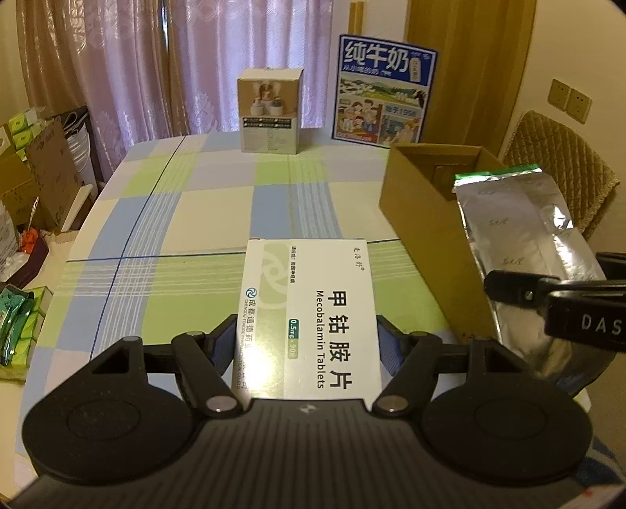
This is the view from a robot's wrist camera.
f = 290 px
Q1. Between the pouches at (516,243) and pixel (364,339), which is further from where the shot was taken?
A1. the pouches at (516,243)

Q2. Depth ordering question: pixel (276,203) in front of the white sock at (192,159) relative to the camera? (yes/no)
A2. This image doesn't seem to have a white sock in it.

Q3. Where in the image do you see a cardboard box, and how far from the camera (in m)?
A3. (426,219), 0.378 meters

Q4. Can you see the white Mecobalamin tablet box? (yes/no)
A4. yes

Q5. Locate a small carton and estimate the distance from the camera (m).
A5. (270,111), 0.575 meters

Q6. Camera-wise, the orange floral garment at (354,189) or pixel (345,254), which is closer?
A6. I'd need a view that shows the orange floral garment, and this one doesn't.

